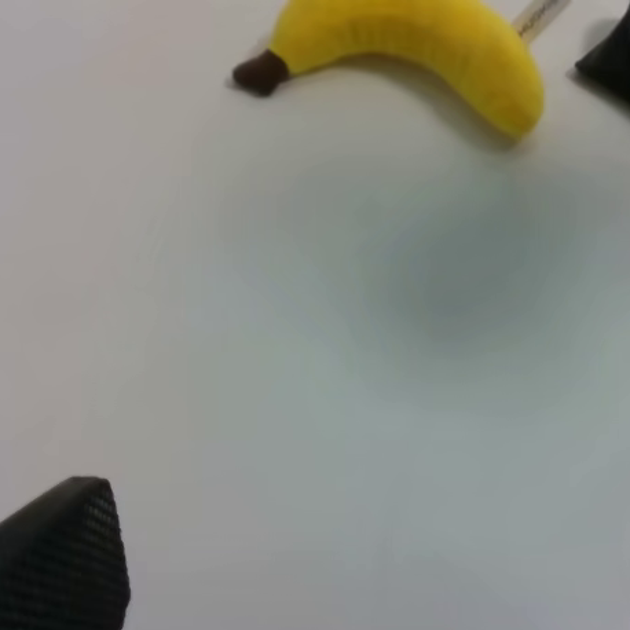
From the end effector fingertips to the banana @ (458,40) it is 0.413 m.
